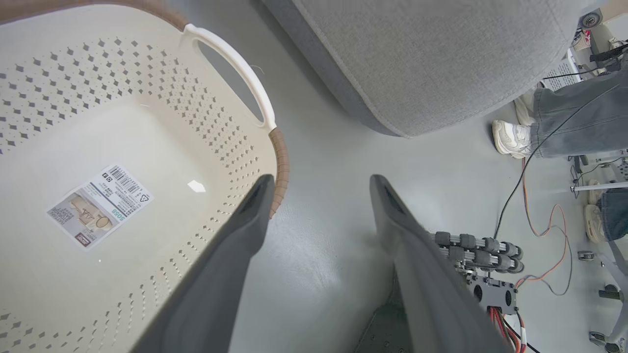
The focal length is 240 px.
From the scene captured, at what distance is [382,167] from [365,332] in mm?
272

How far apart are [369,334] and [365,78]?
0.348m

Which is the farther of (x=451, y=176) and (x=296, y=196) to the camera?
(x=451, y=176)

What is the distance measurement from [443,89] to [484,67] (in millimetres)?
41

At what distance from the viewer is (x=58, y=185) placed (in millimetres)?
213

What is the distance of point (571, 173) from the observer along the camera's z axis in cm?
128.5

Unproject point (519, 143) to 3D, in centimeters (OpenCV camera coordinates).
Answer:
(63.6, -8.0, 71.9)

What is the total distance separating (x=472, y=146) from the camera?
2.228 feet

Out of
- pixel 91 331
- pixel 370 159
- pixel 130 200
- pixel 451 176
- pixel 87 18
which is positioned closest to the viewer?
pixel 87 18

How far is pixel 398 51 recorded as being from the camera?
0.257 metres

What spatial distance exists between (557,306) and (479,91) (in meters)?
1.030

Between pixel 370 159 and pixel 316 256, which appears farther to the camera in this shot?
pixel 370 159

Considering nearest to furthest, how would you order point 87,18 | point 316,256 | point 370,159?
point 87,18
point 316,256
point 370,159

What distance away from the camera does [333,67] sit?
0.323 m

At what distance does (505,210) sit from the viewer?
2.268 feet

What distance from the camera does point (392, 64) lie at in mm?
269

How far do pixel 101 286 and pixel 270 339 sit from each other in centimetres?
19.0

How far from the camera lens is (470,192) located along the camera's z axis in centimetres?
61.3

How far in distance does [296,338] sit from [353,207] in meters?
0.202

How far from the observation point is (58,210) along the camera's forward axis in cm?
21.1

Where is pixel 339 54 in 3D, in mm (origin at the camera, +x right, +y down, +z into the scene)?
(33, -145, 299)

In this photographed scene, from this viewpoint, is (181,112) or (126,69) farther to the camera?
(181,112)

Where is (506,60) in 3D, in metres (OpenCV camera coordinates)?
(0.182, -0.103, 0.217)
